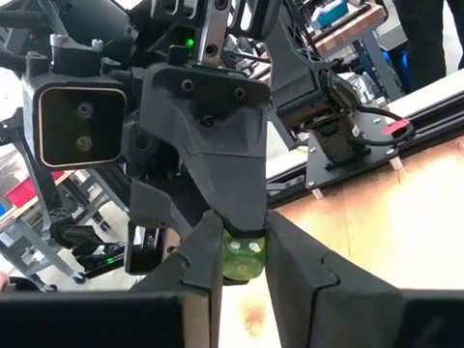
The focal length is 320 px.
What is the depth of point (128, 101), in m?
0.15
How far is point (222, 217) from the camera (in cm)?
10.3
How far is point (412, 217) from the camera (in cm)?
31.6
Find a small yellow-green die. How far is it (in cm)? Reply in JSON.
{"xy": [244, 256], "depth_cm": 9.7}
